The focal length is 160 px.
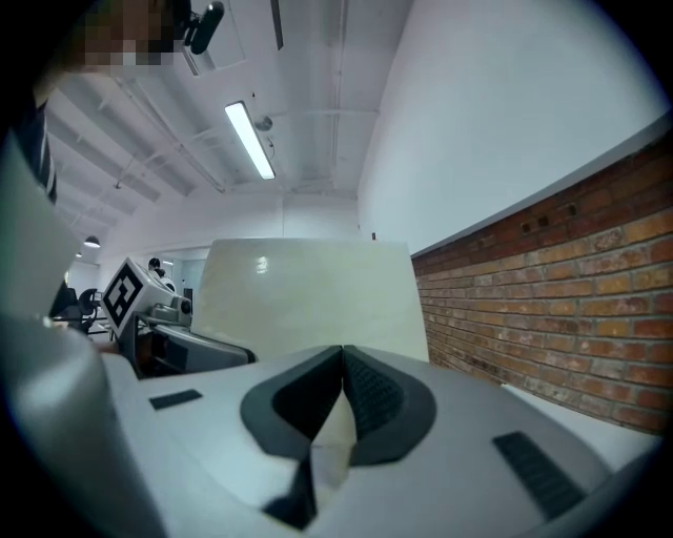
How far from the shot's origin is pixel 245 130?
1302mm

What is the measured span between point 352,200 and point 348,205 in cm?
15.8

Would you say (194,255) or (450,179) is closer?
(450,179)

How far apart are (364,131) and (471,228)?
1995mm

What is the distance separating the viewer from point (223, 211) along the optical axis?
291.7 cm

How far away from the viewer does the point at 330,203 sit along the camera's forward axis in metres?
3.107

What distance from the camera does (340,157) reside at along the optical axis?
2199mm

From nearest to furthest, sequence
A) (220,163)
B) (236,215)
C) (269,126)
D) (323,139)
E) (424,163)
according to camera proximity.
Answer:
(424,163)
(269,126)
(323,139)
(220,163)
(236,215)

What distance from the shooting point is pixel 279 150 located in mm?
2090

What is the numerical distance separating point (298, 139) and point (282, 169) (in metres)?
0.774

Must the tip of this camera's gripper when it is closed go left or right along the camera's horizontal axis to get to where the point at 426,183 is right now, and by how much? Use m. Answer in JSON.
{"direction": "right", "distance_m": 0.519}

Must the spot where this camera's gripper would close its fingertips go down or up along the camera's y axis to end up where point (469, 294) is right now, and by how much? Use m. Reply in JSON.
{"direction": "down", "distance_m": 0.096}

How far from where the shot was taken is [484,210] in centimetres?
45.4

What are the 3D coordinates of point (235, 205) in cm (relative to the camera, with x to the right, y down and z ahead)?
(-230.6, -133.6, 295.6)

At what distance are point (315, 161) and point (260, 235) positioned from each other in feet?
5.745

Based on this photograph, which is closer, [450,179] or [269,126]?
[450,179]

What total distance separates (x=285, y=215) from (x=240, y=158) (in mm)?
1364

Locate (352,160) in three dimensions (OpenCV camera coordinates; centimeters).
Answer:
(19.5, -171.4, 226.4)

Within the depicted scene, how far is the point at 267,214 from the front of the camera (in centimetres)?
298.2

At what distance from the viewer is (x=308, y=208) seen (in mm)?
3059

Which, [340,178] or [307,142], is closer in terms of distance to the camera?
[307,142]

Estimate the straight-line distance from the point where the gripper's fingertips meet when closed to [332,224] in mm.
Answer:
3074

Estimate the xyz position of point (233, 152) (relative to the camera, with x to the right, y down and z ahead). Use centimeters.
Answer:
(-177.1, -189.1, 199.6)

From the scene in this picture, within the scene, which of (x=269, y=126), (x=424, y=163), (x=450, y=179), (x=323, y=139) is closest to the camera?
(x=450, y=179)

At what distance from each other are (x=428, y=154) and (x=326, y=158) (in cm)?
208.7

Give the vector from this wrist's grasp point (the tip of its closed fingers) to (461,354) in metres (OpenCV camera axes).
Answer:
(0.695, 0.452, 0.599)

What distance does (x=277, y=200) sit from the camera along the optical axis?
303.8 centimetres
